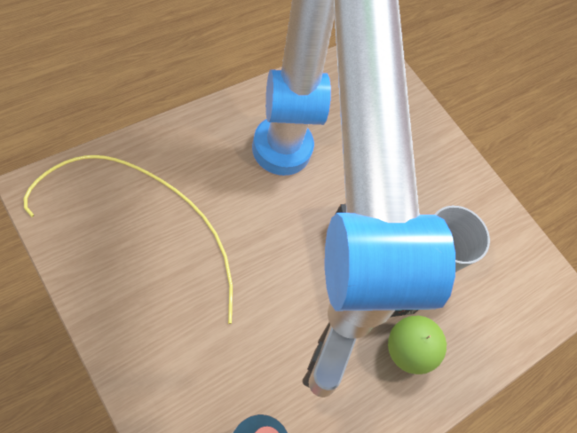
> Along the viewing direction, how far away is pixel (428, 201)?
99.2cm.
> What's the depth of pixel (334, 83) in this frame?
The depth is 106.8cm.
> Estimate the distance that separates pixel (242, 432) and pixel (386, 230).
Close to 34.3cm.
> If I'm looking through this camera, how far away is pixel (231, 15)?
Roughly 191.9cm from the viewpoint.
> What's the depth to pixel (386, 230)?
Roughly 43.6cm from the viewpoint.
> distance pixel (334, 83) and pixel (428, 201)
That's roughly 27.5cm.
> i need the depth for pixel (447, 40)
Close to 204.0cm.
> Pixel (242, 432) — depth?
Maybe 65.9cm.
